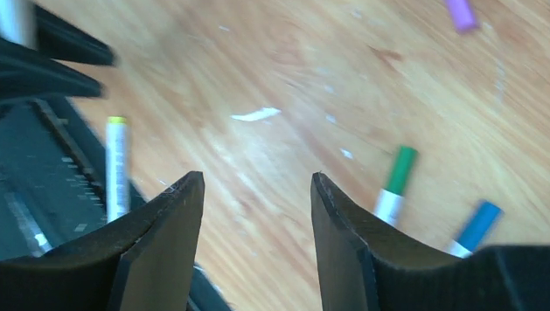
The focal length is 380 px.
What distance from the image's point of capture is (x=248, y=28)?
0.28m

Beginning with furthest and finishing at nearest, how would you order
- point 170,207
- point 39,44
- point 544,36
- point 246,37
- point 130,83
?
point 130,83, point 246,37, point 544,36, point 39,44, point 170,207

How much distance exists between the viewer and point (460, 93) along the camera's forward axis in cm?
23.5

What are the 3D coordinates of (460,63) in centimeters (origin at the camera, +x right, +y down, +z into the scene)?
(11.8, -5.9, 23.6)

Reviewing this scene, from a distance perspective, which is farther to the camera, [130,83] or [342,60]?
[130,83]

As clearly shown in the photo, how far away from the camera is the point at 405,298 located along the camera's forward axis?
2.01 inches

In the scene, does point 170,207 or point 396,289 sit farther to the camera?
point 170,207

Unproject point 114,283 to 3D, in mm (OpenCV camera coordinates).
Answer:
(-28, 22, 67)

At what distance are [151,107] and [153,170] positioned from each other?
0.166 feet

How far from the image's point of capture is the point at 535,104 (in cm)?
22.3

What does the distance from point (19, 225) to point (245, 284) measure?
215 millimetres

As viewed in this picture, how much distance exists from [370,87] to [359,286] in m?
0.20

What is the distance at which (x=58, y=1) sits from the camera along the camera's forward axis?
33.4cm

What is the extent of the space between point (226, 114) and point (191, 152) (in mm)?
40

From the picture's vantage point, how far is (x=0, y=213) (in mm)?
339

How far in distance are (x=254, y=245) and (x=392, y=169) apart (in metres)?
0.11

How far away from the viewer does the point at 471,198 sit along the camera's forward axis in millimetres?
232

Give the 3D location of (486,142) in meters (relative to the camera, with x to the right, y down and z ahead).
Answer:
(0.130, -0.008, 0.231)

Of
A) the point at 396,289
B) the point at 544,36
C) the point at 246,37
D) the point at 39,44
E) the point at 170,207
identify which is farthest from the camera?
the point at 246,37

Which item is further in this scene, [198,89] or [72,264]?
[198,89]

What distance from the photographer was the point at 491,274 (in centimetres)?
3.4

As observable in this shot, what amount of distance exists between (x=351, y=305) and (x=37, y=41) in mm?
188

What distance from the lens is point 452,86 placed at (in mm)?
237
